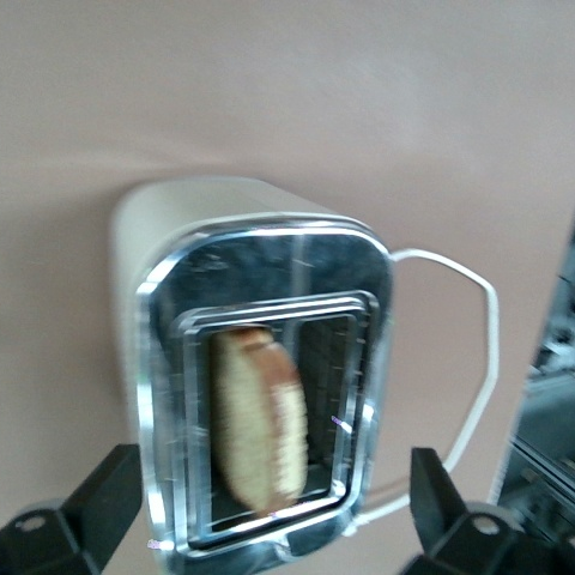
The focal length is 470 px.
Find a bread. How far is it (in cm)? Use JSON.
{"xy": [259, 418], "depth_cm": 23.4}
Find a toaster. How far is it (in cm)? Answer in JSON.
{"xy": [163, 229], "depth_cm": 23.9}
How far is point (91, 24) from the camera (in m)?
0.318
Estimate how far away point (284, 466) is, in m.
0.235
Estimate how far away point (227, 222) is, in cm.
22.8
